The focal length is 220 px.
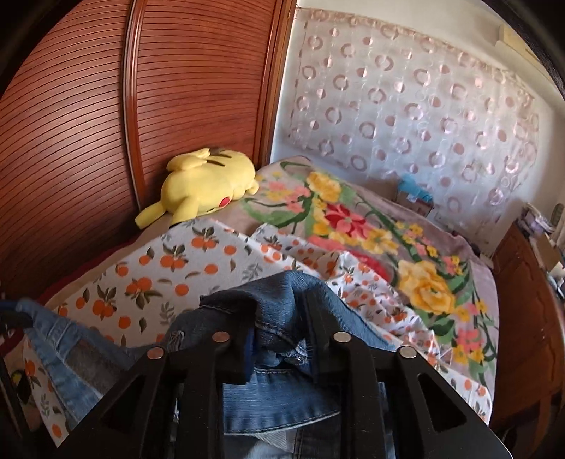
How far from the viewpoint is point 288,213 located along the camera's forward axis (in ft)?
2.95

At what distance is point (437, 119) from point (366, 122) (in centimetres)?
60.5

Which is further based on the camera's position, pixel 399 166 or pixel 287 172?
pixel 399 166

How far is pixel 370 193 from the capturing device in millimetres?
1195

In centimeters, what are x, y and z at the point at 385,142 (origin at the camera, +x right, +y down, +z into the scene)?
(84.6, -82.2, 150.8)

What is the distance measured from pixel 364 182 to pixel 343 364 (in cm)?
196.4

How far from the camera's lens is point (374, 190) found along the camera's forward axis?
1.78 meters

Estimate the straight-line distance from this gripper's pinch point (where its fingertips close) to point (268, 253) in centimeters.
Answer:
32.2

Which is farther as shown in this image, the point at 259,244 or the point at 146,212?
the point at 146,212

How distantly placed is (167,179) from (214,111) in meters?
0.37

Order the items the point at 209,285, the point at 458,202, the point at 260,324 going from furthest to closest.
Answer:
1. the point at 458,202
2. the point at 209,285
3. the point at 260,324

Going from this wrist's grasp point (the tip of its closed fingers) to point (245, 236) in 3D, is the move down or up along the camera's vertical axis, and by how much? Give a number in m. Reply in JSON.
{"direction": "up", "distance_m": 0.050}

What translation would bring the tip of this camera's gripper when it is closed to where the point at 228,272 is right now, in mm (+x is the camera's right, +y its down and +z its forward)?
(-95, 15, 251)

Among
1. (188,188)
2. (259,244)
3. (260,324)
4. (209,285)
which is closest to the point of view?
(260,324)

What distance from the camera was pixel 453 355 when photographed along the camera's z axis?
0.53 m

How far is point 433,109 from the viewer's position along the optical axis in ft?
3.69

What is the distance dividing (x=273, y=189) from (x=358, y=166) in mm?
1123

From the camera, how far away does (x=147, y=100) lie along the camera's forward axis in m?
0.51

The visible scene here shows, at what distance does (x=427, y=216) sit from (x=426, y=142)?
0.59 metres

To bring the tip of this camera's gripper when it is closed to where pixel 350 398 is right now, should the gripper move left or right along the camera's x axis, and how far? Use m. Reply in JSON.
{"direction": "right", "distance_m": 0.018}

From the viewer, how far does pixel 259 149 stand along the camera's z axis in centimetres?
117.4

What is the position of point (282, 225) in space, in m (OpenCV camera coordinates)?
(0.005, -0.070, 0.845)

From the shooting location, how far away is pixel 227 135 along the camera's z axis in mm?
924

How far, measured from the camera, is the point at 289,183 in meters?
1.07

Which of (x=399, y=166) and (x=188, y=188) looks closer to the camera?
(x=188, y=188)

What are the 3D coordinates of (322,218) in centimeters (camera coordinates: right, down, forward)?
(18.0, -10.7, 94.7)

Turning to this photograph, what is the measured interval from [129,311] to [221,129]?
2.806 feet
